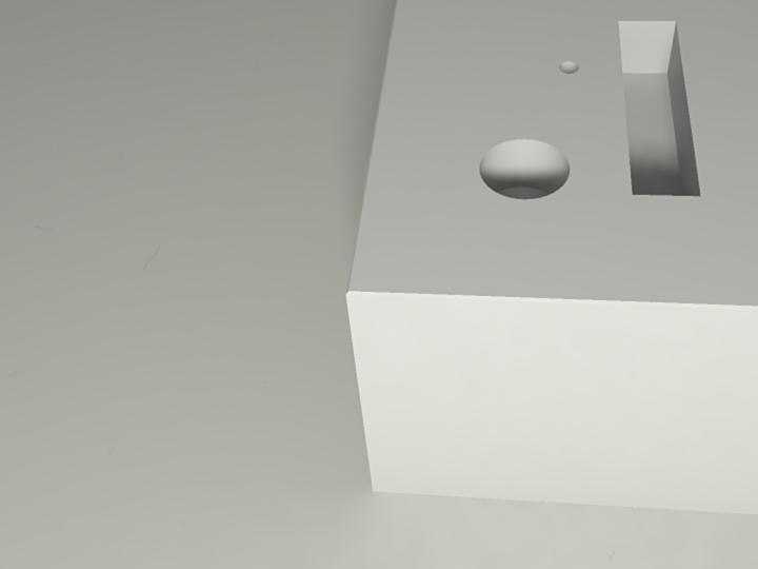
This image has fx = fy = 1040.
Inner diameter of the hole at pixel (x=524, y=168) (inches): 0.8 inches
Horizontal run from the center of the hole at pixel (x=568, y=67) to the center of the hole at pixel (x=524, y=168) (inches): 1.5 inches
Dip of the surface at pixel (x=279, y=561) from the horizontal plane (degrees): 0 degrees
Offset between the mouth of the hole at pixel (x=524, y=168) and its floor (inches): 0.6 inches
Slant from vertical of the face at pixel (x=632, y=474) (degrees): 0 degrees
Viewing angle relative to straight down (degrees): 42 degrees
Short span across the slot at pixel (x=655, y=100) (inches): 0.5 inches
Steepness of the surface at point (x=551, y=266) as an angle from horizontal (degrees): 0 degrees
